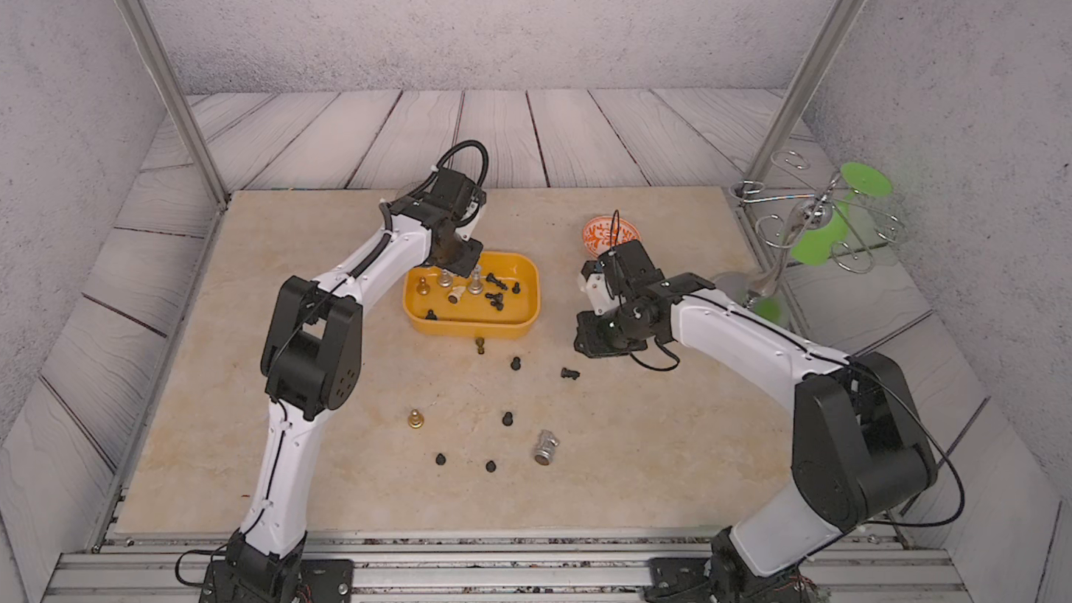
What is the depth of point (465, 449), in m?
0.875
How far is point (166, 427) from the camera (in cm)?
90.9
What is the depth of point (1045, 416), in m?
0.644
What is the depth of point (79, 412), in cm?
80.9
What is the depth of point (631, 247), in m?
0.744
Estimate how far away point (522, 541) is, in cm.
81.3
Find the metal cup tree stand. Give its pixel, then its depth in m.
(827, 222), 0.821 m
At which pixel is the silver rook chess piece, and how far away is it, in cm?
(547, 443), 86.9 cm
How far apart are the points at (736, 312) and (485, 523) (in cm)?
47.2
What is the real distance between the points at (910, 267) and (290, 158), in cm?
112.3
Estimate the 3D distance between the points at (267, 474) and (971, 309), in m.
0.917
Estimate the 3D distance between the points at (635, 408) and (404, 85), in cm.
71.4
